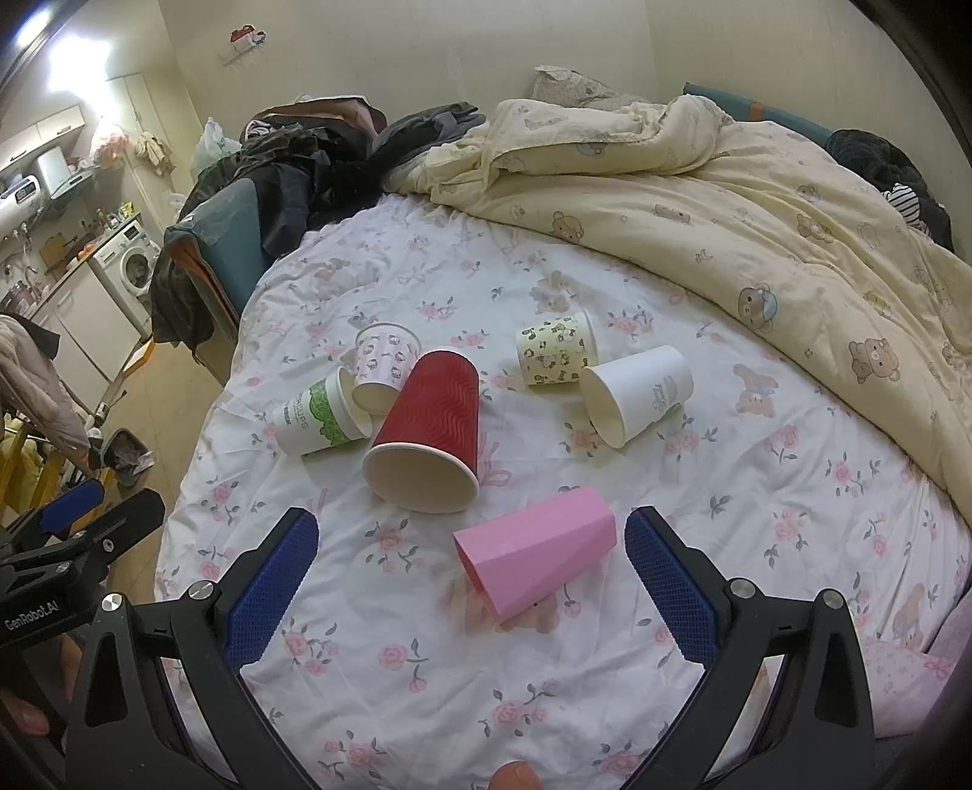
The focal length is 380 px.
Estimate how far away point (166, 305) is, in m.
0.677
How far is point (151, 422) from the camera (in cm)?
128.4
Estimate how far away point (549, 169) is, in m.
0.477
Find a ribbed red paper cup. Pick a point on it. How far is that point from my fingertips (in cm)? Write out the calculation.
Where the fingertips would meet: pixel (474, 507), depth ≈ 12.9 cm
Ribbed red paper cup: pixel (426, 426), depth ≈ 25.5 cm
Forward = object depth - fingertip depth = 25.5 - 12.9 = 12.6 cm
Right of the fingertips ≈ -3.2 cm
Down from the fingertips ≈ -2.2 cm
Total distance = √(forward² + right² + down²) = √(12.6² + (-3.2)² + (-2.2)²) = 13.2 cm
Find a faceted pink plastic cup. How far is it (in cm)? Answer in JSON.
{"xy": [535, 563], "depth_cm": 20.2}
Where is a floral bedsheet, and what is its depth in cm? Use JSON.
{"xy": [760, 499], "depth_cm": 22.5}
